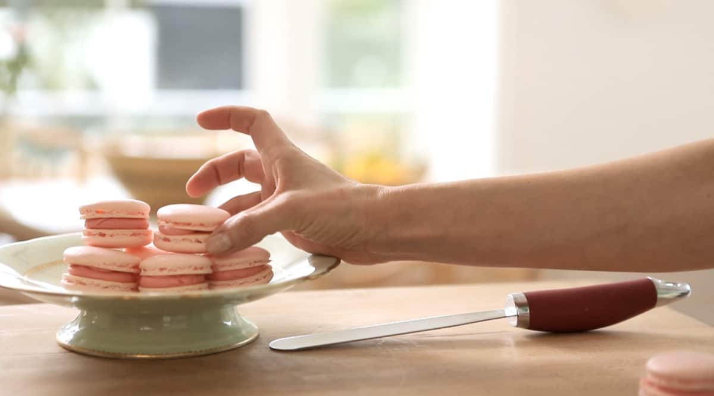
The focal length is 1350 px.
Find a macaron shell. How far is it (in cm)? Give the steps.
Location: (101, 258)
Edges: (63, 253), (138, 264)
Size in the image = √((138 − 63)² + (264 − 253)²) = 76 px
Actual size ≈ 4.6 cm
Depth = focal length × actual size ÷ size in the image = 1350 × 4.6 ÷ 76 = 81.7 cm
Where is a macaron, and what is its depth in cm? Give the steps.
Location: (99, 270)
Edges: (67, 267), (138, 272)
Size in the image = √((138 − 67)² + (272 − 267)²) = 71 px
Actual size ≈ 4.3 cm
Depth = focal length × actual size ÷ size in the image = 1350 × 4.3 ÷ 71 = 81.8 cm
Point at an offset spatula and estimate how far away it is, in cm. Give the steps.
Location: (527, 311)
Edges: (270, 346), (689, 292)
Size in the image = √((689 − 270)² + (346 − 292)²) = 422 px
Actual size ≈ 27.7 cm
Depth = focal length × actual size ÷ size in the image = 1350 × 27.7 ÷ 422 = 88.6 cm
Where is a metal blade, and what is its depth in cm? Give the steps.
Location: (383, 329)
Edges: (270, 346), (506, 314)
Size in the image = √((506 − 270)² + (346 − 314)²) = 238 px
Actual size ≈ 15.1 cm
Depth = focal length × actual size ÷ size in the image = 1350 × 15.1 ÷ 238 = 85.7 cm
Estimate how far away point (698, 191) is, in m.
0.85
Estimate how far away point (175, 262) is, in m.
0.81
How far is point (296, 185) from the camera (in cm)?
87.5
